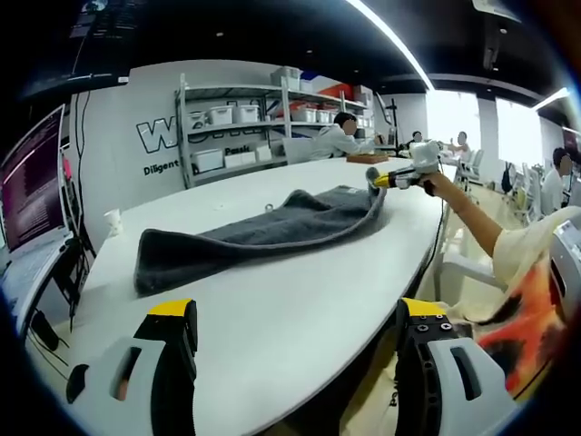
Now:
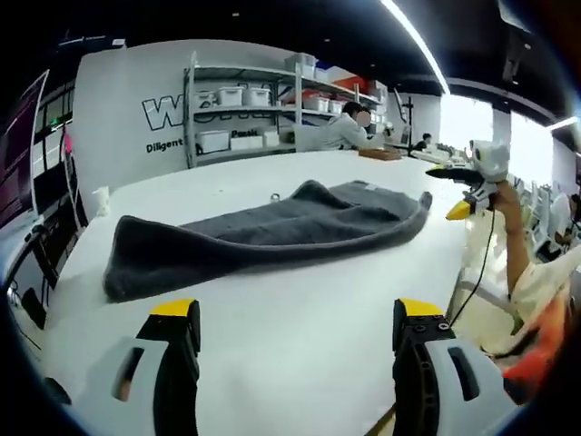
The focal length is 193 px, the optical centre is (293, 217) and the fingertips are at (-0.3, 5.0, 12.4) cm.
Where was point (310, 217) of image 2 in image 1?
[297, 219]
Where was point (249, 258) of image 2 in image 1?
[247, 255]
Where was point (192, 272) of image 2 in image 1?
[206, 267]
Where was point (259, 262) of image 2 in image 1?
[256, 257]
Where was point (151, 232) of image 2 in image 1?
[170, 240]
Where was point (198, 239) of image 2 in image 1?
[208, 243]
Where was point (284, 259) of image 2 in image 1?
[276, 253]
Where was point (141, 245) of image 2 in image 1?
[163, 251]
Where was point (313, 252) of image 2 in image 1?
[299, 247]
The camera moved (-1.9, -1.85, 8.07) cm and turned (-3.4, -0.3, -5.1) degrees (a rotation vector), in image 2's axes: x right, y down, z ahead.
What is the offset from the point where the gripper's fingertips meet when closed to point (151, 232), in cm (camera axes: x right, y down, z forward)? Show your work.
Same point in image 1: (170, 240)
Lens distortion: too large to triangulate
Depth by eye ≈ 21.6 cm
Right of the camera ≈ -20.1 cm
Down from the camera ≈ 2.1 cm
From the fingertips = (right, down, depth) − fingertips = (-20.1, 2.1, 21.6) − (-0.3, 5.0, 12.4) = (-19.8, -2.9, 9.2) cm
Would the fingertips close on that exact spot? no
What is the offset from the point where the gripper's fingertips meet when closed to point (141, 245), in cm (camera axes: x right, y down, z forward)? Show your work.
Same point in image 1: (163, 251)
Lens distortion: too large to triangulate
Depth by eye ≈ 21.6 cm
Right of the camera ≈ -22.5 cm
Down from the camera ≈ 4.1 cm
From the fingertips = (right, down, depth) − fingertips = (-22.5, 4.1, 21.6) − (-0.3, 5.0, 12.4) = (-22.2, -0.9, 9.2) cm
Would the fingertips close on that exact spot? no
